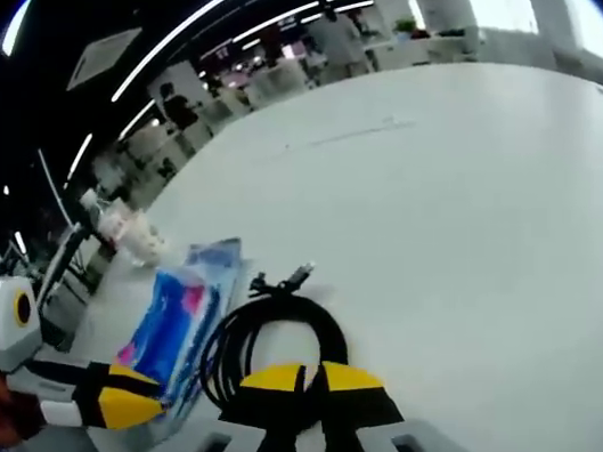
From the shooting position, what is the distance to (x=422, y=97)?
41.7 cm

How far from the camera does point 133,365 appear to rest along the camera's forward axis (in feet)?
0.535

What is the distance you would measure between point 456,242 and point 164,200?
0.696m

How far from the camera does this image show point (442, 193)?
0.209m

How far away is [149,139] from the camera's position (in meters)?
3.845

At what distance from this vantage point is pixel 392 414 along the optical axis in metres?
0.054

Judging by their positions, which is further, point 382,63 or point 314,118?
point 382,63

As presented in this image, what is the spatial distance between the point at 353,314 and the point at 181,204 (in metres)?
0.473

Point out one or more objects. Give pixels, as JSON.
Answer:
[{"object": "floppy coiled cable", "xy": [271, 340]}]

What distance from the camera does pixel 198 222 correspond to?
38.9cm

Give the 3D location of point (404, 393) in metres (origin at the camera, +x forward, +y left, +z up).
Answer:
(0.109, -0.061, -0.098)

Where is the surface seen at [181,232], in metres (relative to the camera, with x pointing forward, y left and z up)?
(0.396, 0.214, -0.008)

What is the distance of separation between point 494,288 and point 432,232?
0.240 ft

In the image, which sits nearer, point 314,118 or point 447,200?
point 447,200

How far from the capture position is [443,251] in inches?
6.55

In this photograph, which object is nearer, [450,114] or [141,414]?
[141,414]

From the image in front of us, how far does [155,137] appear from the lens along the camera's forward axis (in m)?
3.871

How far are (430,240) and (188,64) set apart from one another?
4885 mm
